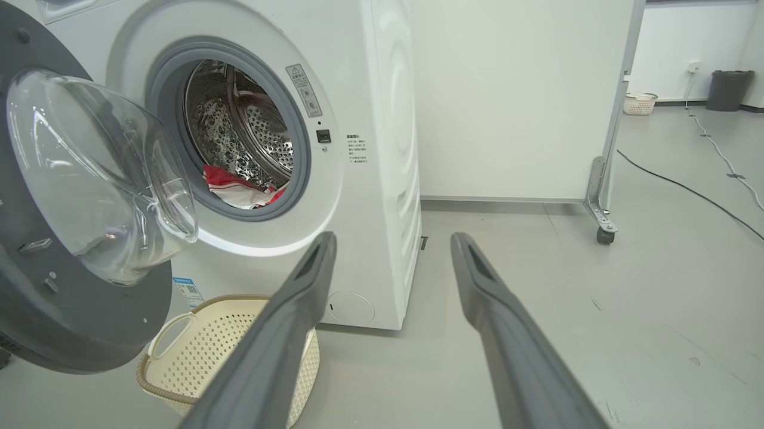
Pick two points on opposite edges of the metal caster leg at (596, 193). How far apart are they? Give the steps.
Physical span ~ 23.8 cm
Endpoints: (592, 164), (605, 243)
Span in the image = sqrt((605 - 592)**2 + (243 - 164)**2) = 80 px
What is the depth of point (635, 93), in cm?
210.0
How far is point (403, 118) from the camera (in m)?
0.598
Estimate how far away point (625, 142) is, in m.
1.533
